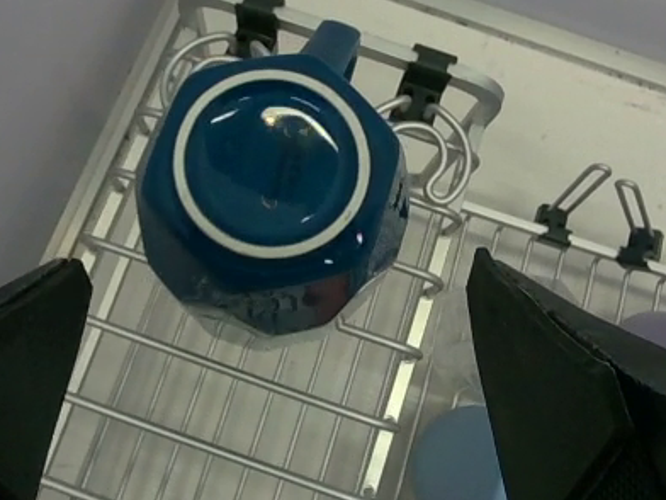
how far forward along the tool axis is the dark blue mug at 272,177 relative to the finger tips Answer: 2.6 cm
